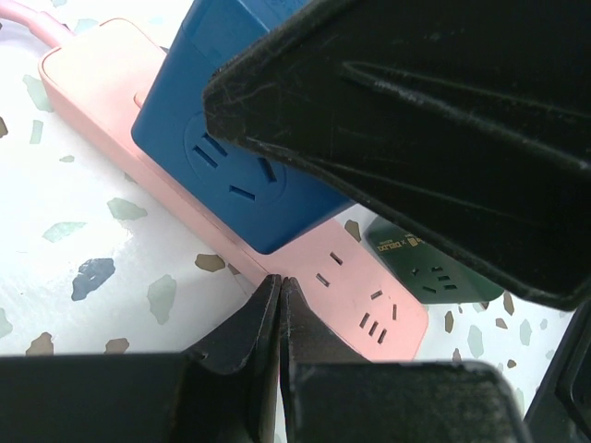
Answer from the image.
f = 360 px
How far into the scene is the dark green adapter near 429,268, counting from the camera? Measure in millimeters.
188 mm.

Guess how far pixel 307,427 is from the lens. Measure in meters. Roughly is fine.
0.03 m.

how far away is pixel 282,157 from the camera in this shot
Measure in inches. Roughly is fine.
3 in.

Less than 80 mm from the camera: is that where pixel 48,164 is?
No.

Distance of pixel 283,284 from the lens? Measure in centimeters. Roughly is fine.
13 cm.

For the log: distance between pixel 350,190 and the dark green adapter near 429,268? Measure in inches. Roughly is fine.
5 in.

